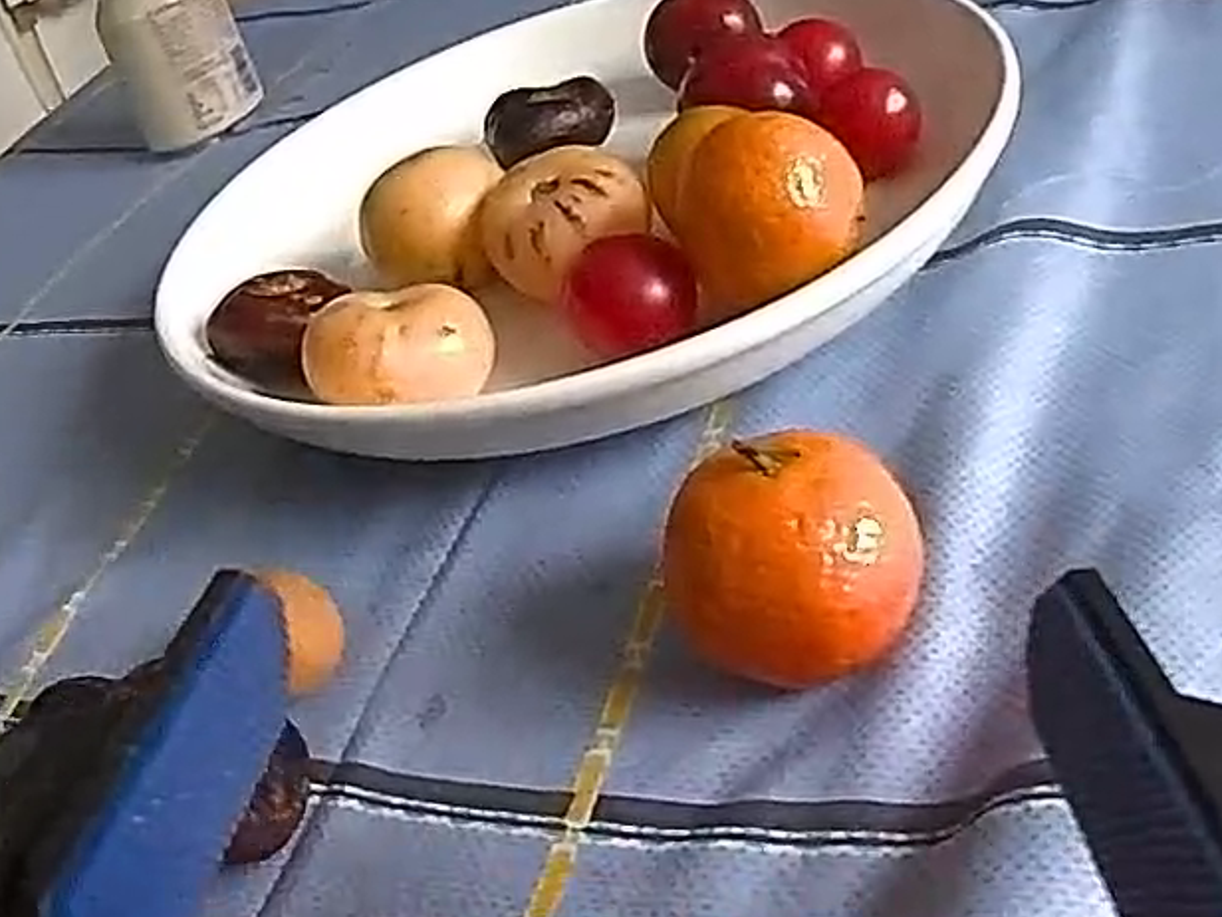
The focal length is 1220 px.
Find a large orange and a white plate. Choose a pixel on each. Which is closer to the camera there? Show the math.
Large orange: pixel (766, 185), depth ≈ 26.6 cm
White plate: pixel (280, 213), depth ≈ 39.7 cm
Comparison: 26.6 < 39.7
Answer: large orange
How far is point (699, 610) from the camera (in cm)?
20.1
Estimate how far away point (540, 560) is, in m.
0.254
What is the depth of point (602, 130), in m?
0.399
